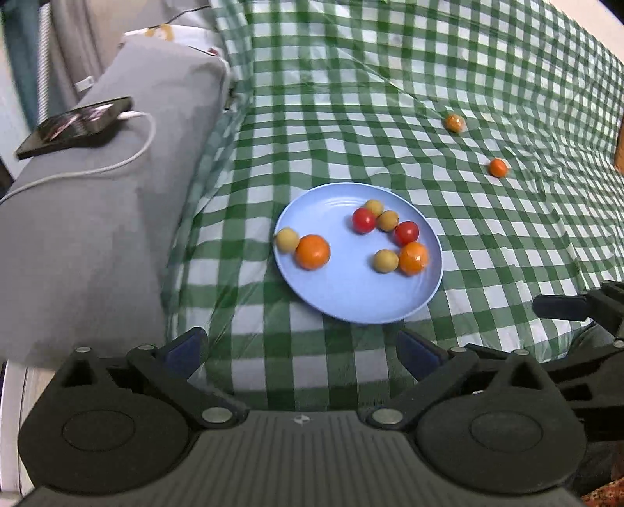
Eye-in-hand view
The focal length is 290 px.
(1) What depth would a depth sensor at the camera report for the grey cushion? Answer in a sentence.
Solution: The distance from the camera to the grey cushion is 177 millimeters.
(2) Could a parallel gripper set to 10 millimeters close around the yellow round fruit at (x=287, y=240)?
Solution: nope
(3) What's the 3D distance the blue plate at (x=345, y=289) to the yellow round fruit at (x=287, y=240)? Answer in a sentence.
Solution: The distance separating the blue plate at (x=345, y=289) and the yellow round fruit at (x=287, y=240) is roughly 82 millimeters.
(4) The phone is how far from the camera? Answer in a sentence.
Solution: Looking through the camera, the phone is about 205 millimeters away.
